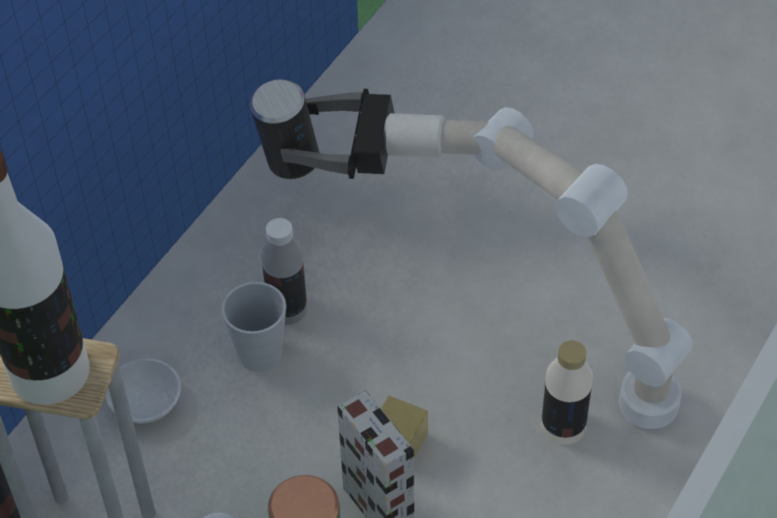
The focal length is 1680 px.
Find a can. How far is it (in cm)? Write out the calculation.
Pixel: (283, 125)
Opposite edges: (259, 137), (310, 121)
Size in pixels = sqrt((310 - 259)^2 + (137 - 121)^2) = 53 px
Physical size: about 6.5 cm
Depth = focal length * physical size / size in pixels = 1680 * 6.5 / 53 = 206.0 cm
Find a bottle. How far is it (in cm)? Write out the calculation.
Pixel: (566, 395)
Opposite edges: (545, 389), (590, 395)
Size in pixels = sqrt((590 - 545)^2 + (395 - 389)^2) = 45 px
Physical size: about 4.9 cm
Depth = focal length * physical size / size in pixels = 1680 * 4.9 / 45 = 182.9 cm
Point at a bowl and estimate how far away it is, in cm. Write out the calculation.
Pixel: (149, 388)
Opposite edges: (146, 358), (160, 417)
Size in pixels = sqrt((160 - 146)^2 + (417 - 358)^2) = 61 px
Physical size: about 7.3 cm
Depth = focal length * physical size / size in pixels = 1680 * 7.3 / 61 = 201.0 cm
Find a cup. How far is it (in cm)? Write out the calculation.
Pixel: (256, 316)
Opposite edges: (253, 282), (253, 371)
Size in pixels = 371 - 282 = 89 px
Physical size: about 10.6 cm
Depth = focal length * physical size / size in pixels = 1680 * 10.6 / 89 = 200.1 cm
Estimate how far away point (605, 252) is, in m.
1.753
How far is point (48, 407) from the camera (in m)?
1.564
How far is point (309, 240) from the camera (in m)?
2.088
